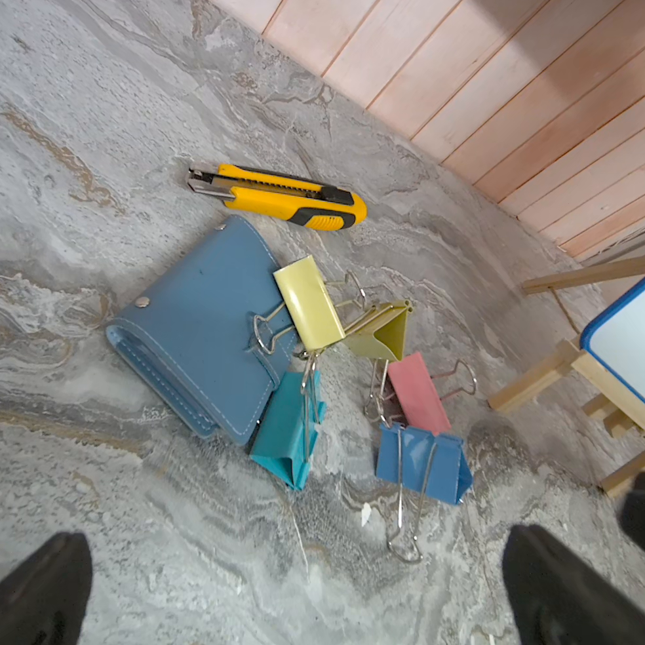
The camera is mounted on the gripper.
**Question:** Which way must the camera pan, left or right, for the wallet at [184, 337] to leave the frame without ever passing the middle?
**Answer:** right

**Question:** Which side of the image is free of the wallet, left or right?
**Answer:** right

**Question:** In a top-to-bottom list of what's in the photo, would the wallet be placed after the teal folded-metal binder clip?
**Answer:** no

